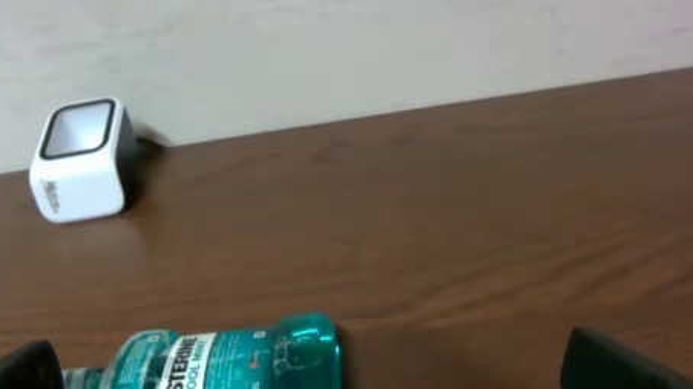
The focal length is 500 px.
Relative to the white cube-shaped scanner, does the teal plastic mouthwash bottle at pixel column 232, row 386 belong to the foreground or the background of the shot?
the foreground
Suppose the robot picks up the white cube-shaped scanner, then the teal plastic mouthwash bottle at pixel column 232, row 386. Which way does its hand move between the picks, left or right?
right
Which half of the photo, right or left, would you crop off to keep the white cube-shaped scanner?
right
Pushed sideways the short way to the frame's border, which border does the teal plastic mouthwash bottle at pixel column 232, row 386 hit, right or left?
left
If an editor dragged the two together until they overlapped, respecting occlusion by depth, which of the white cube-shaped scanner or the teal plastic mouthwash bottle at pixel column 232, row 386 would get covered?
the white cube-shaped scanner
